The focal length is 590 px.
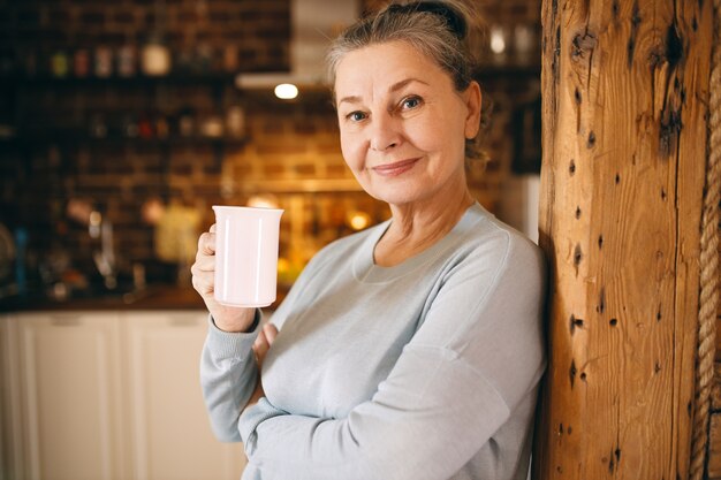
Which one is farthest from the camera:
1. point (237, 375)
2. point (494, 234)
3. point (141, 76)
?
point (141, 76)

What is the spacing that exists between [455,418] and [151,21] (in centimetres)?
321

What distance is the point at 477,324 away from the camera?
2.64ft

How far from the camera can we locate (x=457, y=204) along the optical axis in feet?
3.52

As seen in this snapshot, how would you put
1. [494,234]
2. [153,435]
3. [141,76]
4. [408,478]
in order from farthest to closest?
1. [141,76]
2. [153,435]
3. [494,234]
4. [408,478]

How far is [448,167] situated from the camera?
991 mm

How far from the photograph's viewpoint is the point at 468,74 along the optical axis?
1019mm

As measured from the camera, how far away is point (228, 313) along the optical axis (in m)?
1.06

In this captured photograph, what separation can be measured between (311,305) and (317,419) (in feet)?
0.81

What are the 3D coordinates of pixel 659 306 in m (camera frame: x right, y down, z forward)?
(0.42, 0.09, 0.84)

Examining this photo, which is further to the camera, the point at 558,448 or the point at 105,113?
the point at 105,113

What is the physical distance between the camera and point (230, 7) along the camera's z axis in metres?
3.32

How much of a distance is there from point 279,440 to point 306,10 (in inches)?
100

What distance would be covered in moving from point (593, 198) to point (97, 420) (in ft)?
8.33

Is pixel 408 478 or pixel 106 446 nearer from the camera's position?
pixel 408 478

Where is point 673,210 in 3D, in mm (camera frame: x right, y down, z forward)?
(438, -42, 827)

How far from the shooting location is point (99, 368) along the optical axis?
2.65m

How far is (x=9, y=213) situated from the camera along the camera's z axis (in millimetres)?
3383

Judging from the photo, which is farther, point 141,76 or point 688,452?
point 141,76

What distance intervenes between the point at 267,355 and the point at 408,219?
1.20 feet

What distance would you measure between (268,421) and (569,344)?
0.50 m

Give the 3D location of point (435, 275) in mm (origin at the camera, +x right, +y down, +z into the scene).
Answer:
(119, 56, 933)

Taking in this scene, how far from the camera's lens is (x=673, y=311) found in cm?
84
